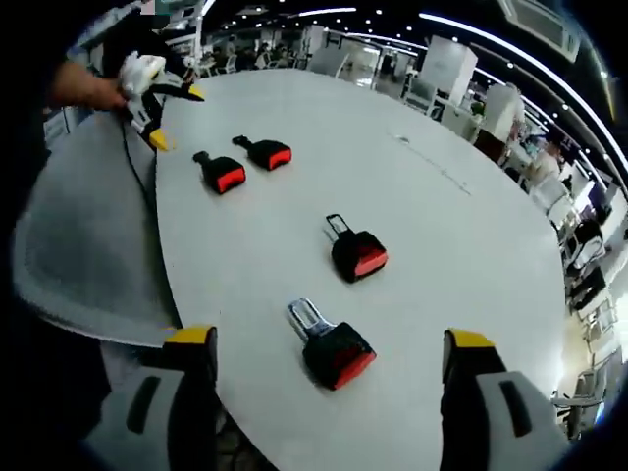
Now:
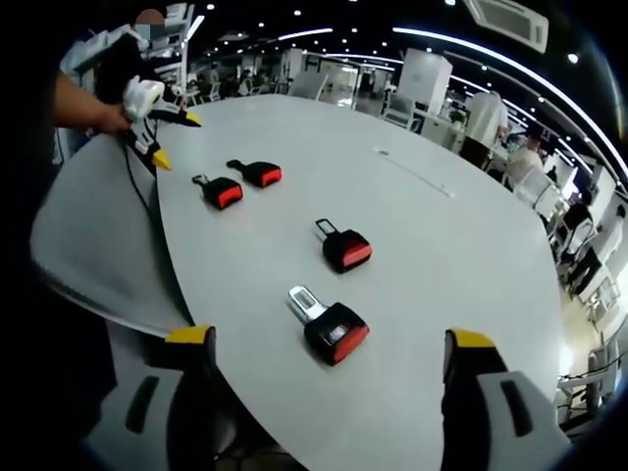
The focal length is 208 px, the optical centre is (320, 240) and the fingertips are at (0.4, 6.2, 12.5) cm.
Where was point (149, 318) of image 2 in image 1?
[138, 331]
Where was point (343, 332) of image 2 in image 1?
[348, 356]
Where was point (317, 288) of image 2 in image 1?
[322, 302]
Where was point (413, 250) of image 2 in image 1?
[430, 253]
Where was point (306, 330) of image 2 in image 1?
[306, 351]
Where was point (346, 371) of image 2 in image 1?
[349, 398]
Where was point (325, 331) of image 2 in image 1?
[327, 353]
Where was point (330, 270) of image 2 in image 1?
[338, 277]
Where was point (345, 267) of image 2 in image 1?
[357, 276]
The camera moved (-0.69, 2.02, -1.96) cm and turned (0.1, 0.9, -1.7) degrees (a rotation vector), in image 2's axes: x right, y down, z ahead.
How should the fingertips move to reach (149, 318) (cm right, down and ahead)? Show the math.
Same point in image 1: (138, 331)
Lens distortion: too large to triangulate
Depth ~ 15.6 cm
Right of the camera ~ -18.5 cm
Down from the camera ~ 8.4 cm
Offset = (right, down, depth) - fingertips = (-18.5, 8.4, 15.6) - (0.4, 6.2, 12.5) = (-18.9, 2.2, 3.1) cm
If I closed now, would that point be between the fingertips? no
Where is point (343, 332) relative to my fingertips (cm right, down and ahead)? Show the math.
Same point in image 1: (348, 356)
Lens distortion: too large to triangulate
Depth ~ 17.3 cm
Right of the camera ~ 2.1 cm
Down from the camera ~ 8.2 cm
Offset = (right, down, depth) - fingertips = (2.1, 8.2, 17.3) - (0.4, 6.2, 12.5) = (1.7, 2.0, 4.8) cm
If I closed now, would that point be between the fingertips? no
